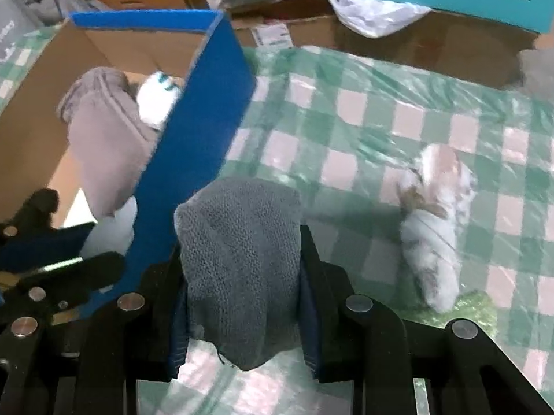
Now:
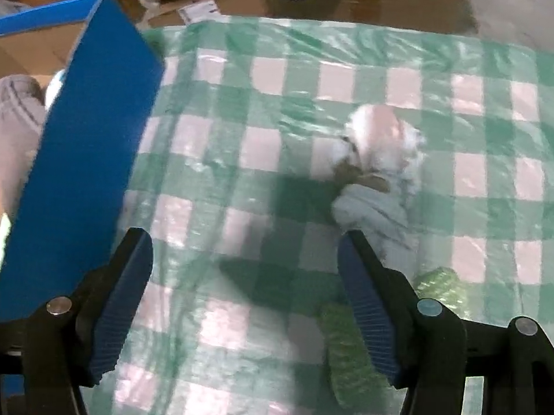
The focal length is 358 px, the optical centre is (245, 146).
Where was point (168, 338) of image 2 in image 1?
hidden
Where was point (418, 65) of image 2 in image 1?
[478, 114]
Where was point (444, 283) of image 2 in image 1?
[478, 303]
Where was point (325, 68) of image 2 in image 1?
[400, 107]
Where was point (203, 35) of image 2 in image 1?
[295, 61]
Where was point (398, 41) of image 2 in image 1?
[463, 92]
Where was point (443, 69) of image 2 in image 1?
[498, 120]
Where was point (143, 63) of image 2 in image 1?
[241, 78]
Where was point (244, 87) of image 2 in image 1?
[329, 114]
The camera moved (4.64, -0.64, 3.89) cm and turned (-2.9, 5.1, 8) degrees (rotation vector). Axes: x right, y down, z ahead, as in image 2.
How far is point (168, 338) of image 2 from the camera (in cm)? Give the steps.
In image 1: hidden, so can't triangulate
Estimated depth ≈ 23.5 cm
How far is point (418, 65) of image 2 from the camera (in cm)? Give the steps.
In image 1: (478, 114)
Lens distortion: too large to triangulate
Estimated depth ≈ 27.8 cm
